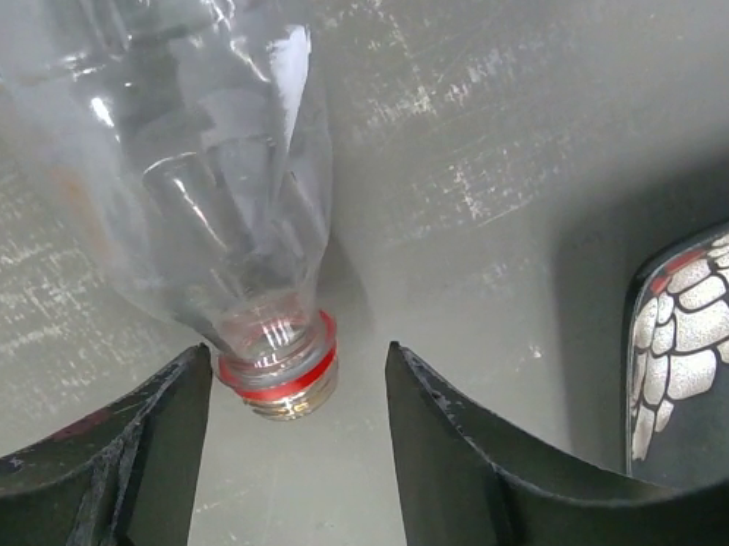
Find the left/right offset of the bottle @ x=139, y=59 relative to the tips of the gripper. 3.6 cm left
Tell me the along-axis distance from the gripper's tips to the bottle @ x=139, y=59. 4.2 cm
